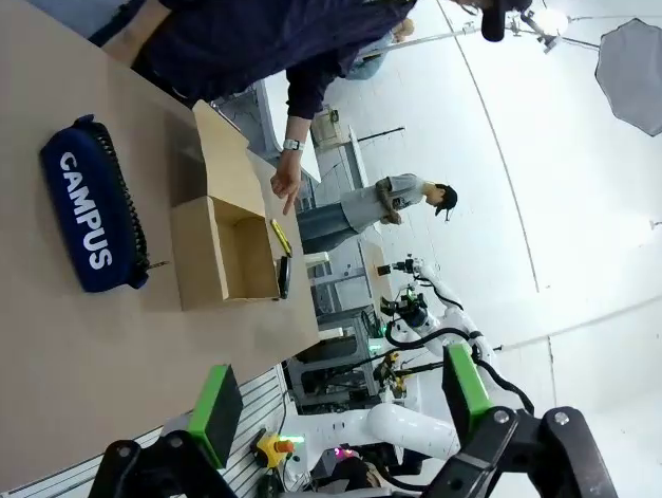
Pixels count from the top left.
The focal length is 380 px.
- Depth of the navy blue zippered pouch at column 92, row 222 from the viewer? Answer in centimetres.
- 39.2 cm
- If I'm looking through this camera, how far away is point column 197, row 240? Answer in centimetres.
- 61.7 cm
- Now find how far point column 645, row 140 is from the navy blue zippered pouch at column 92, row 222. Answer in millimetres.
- 5160 mm
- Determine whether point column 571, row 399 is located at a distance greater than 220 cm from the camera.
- yes
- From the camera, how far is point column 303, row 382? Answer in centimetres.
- 282.7 cm
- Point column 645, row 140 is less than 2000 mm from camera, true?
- no
